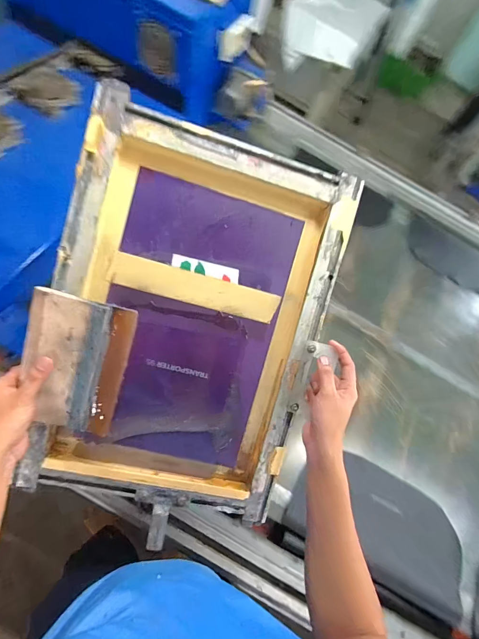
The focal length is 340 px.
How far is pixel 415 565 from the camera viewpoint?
2.314 ft

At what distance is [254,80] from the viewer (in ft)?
3.496

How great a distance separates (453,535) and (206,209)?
86.1cm

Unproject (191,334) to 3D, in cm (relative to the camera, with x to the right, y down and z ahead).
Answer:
(-7.5, 2.5, 52.9)

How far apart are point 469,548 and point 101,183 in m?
1.020

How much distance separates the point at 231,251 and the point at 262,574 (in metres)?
0.602

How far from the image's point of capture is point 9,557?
104.7cm

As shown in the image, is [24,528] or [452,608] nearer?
[452,608]

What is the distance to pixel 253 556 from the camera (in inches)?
24.79

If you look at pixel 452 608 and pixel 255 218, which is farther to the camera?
pixel 452 608

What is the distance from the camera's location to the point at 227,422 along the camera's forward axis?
1.777ft

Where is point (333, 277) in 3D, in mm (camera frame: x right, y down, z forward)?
(144, -62, 539)

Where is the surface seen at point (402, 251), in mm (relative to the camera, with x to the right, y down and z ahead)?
(511, -206, 1113)

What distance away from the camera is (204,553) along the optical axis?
1.989 feet

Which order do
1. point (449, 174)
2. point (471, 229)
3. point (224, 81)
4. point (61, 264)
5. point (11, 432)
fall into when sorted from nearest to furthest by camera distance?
point (11, 432)
point (61, 264)
point (224, 81)
point (471, 229)
point (449, 174)

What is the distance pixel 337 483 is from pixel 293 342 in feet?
0.696

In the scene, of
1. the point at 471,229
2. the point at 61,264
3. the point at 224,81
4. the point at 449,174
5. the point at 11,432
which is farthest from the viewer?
the point at 449,174

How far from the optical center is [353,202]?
1.764 ft

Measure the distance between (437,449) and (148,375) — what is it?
77.7 centimetres

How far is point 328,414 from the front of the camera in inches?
17.78

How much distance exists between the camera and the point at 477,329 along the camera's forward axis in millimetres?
1151

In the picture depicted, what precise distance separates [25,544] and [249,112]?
1623 mm

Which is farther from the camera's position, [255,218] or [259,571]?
[259,571]
